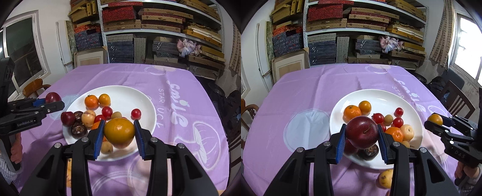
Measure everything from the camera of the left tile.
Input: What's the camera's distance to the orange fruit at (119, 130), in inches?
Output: 3.9 inches
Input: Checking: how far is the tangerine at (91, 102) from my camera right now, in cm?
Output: 27.1 centimetres
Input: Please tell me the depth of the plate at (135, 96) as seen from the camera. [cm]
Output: 29.2 centimetres
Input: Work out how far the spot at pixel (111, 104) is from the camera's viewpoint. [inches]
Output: 11.8 inches
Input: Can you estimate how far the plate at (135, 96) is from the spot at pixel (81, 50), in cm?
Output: 161.6 centimetres
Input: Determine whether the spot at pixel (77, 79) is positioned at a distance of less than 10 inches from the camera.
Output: no
